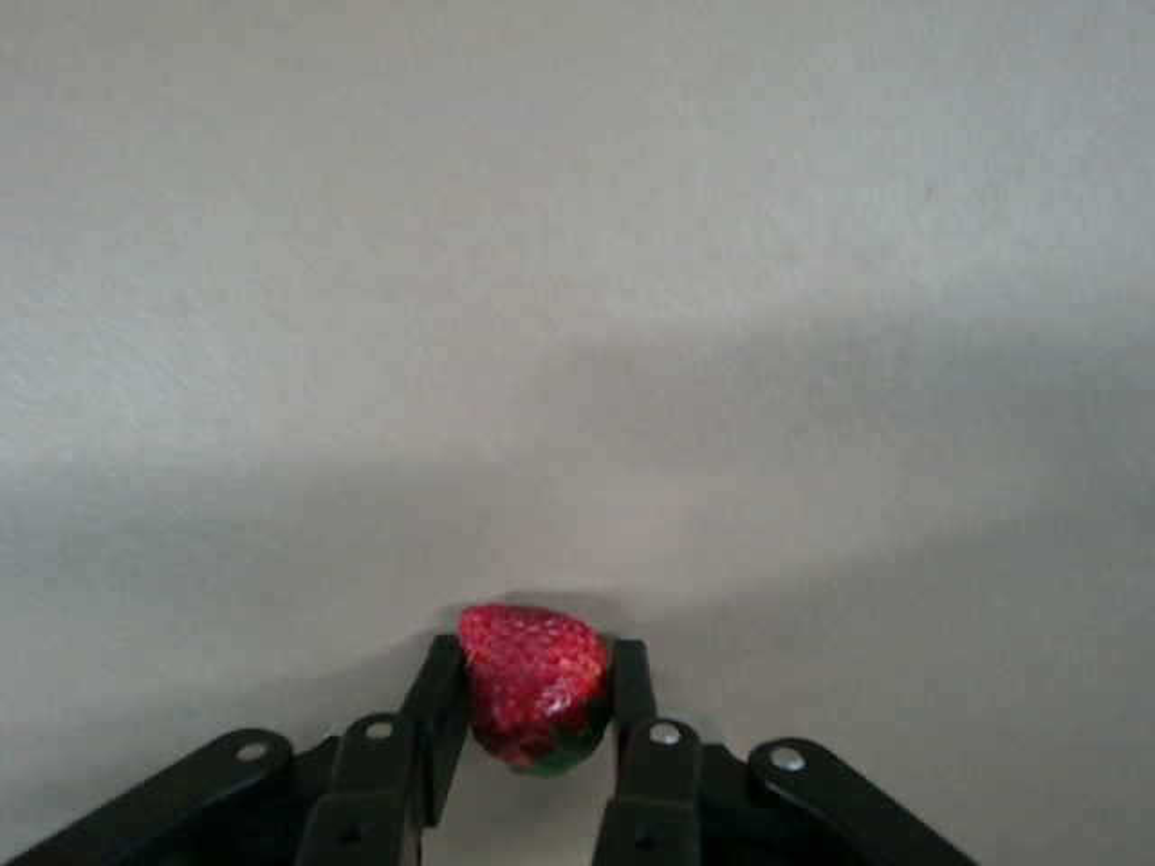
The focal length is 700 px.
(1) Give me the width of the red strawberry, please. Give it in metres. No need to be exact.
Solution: 0.03 m.
